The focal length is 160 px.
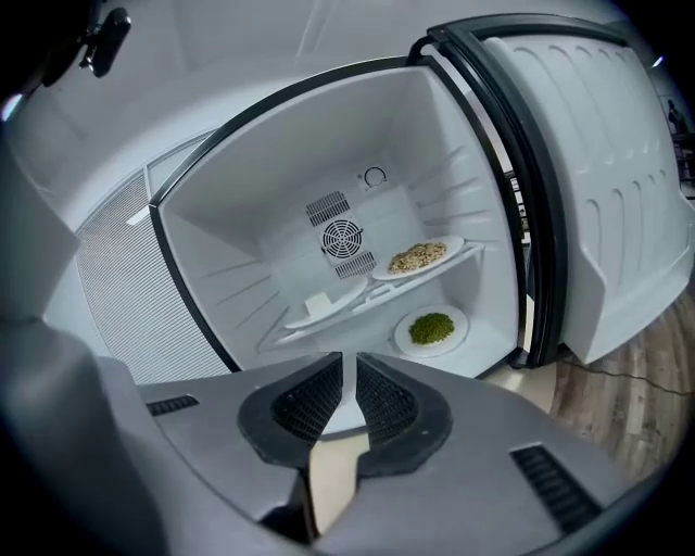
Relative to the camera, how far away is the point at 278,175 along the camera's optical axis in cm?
22.3

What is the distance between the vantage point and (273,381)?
66mm

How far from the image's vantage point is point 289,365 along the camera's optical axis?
83mm

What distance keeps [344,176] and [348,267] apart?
19.5cm

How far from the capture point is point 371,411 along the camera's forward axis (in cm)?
8.3

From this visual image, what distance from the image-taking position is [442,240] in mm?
244

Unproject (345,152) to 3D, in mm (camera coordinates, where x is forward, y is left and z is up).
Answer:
(253, 4, 218)

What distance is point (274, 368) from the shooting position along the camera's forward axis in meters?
0.076

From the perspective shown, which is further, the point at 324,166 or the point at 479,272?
the point at 324,166

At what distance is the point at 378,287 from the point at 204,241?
0.266m

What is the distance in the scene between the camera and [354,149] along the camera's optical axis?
0.831 ft

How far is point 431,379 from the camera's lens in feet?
0.214

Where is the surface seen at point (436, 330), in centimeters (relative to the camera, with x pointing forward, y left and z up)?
(29.5, -17.4, -11.1)

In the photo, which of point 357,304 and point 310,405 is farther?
point 357,304

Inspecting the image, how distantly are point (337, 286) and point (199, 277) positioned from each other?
0.853 ft

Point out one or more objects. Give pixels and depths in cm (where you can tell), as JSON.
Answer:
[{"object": "grain plate", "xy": [417, 256], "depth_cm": 22.1}, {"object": "white plate", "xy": [349, 295]}]

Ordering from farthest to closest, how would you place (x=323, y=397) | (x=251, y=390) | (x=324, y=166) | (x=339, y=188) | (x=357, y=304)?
(x=339, y=188) > (x=324, y=166) > (x=357, y=304) > (x=323, y=397) > (x=251, y=390)

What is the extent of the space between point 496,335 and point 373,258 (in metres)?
0.279
